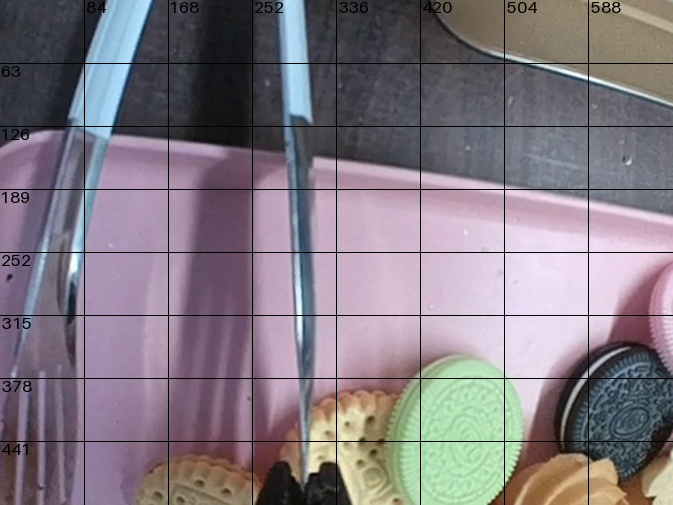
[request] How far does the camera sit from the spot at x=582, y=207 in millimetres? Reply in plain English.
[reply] It's 127 millimeters away.
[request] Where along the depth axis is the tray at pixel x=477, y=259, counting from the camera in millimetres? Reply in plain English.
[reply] The depth is 134 millimeters.
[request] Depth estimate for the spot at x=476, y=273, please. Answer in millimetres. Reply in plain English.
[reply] The spot at x=476, y=273 sits about 134 millimeters away.
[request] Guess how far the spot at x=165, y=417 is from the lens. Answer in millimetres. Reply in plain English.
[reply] 130 millimeters, roughly.
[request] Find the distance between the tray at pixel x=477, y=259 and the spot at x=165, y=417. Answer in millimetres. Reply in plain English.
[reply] Looks like 98 millimeters.
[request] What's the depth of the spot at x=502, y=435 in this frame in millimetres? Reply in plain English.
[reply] I'd estimate 126 millimeters.
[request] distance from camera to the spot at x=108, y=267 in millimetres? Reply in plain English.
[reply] It's roughly 125 millimeters from the lens.
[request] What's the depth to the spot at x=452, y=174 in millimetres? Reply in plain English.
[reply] Around 136 millimeters.
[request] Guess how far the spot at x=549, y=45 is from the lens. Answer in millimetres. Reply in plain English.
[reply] I'd estimate 119 millimeters.
